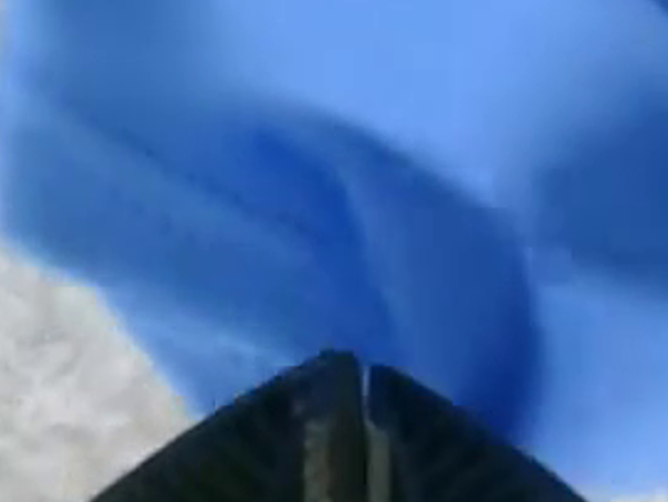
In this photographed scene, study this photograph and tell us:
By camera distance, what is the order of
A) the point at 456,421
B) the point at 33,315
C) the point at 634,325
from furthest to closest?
the point at 33,315
the point at 634,325
the point at 456,421

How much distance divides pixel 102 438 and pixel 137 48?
0.291 feet

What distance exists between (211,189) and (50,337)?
53 millimetres

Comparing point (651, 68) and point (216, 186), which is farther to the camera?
point (216, 186)

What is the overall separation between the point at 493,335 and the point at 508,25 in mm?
45

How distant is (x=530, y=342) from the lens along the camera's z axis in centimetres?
15.0

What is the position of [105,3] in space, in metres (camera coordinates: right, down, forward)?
(-0.026, -0.029, 0.132)

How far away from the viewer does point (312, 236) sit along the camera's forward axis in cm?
14.8

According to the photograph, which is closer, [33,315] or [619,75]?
[619,75]

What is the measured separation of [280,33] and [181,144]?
2.2 centimetres

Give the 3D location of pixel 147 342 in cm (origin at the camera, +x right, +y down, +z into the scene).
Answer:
(-2.8, 1.4, 17.4)

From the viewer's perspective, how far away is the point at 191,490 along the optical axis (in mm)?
109

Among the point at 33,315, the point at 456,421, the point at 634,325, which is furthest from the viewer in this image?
the point at 33,315

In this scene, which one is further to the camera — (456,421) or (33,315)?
(33,315)

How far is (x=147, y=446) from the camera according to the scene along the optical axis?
0.20 metres

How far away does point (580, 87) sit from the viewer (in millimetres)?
128

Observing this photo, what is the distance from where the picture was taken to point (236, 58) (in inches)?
5.23

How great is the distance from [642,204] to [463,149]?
23mm

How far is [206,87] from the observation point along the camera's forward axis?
0.447ft

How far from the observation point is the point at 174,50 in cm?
13.4

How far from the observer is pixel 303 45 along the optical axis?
0.426 feet

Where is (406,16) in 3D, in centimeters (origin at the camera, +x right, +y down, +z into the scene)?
(0.8, -2.7, 12.6)
